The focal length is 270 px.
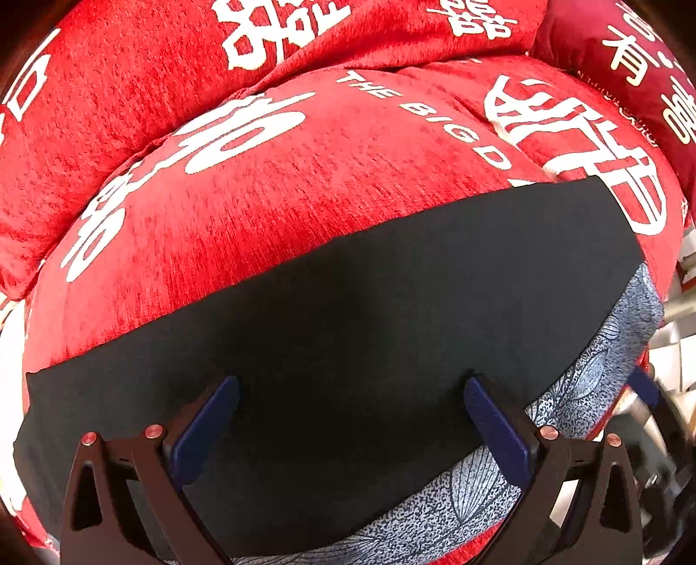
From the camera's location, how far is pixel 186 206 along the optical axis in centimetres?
17.5

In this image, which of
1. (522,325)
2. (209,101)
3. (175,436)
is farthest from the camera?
(209,101)

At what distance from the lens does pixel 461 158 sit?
169mm

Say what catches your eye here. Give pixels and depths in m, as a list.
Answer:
- folded pants [370,330]: 0.107 m

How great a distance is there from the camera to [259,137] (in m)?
0.204

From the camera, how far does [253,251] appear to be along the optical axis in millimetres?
145

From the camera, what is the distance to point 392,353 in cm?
10.4

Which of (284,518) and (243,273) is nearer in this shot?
(284,518)

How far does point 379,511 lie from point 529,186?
0.637 feet

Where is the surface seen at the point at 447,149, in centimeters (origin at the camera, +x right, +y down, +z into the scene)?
(7.6, -11.3, 17.4)

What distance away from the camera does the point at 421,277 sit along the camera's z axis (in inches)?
4.39

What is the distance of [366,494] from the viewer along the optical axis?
0.092 metres

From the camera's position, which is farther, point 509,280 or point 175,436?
point 509,280

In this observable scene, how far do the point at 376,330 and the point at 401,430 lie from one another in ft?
0.141

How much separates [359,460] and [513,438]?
61 mm

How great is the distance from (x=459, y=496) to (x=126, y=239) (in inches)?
11.75

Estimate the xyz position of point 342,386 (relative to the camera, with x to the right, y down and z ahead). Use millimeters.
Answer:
(-2, 35, 102)

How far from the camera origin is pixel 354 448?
0.319ft
